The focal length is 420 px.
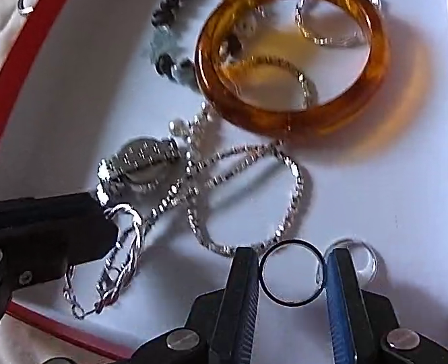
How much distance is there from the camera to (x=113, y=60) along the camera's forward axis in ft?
0.669

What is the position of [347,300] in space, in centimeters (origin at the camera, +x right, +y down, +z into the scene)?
(2.8, 2.8, 9.2)

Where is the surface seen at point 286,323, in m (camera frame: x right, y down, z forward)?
(0.020, 0.048, 0.133)

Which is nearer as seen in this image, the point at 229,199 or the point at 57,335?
the point at 57,335

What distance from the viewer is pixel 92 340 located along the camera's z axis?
0.124 m

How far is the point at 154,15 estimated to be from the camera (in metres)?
0.200

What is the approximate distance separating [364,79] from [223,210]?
71mm

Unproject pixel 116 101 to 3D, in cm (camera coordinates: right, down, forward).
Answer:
(-5.2, -3.8, 19.3)

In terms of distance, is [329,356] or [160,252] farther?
[160,252]

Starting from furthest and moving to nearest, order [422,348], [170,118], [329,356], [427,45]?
1. [170,118]
2. [427,45]
3. [329,356]
4. [422,348]

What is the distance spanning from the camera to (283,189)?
0.489 ft

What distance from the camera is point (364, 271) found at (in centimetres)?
13.0

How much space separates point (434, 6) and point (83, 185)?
0.177 metres

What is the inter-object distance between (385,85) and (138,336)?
0.443ft

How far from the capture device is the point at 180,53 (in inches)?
7.46

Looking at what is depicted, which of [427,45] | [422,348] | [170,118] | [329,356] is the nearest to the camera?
[422,348]

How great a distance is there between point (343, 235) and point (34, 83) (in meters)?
0.168

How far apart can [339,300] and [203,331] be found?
3.3cm

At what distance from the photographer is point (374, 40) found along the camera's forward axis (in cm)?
14.5

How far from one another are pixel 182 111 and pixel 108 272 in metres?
0.074

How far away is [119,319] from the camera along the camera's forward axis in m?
0.153

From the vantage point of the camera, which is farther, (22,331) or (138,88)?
(138,88)

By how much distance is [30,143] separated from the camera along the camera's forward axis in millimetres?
198
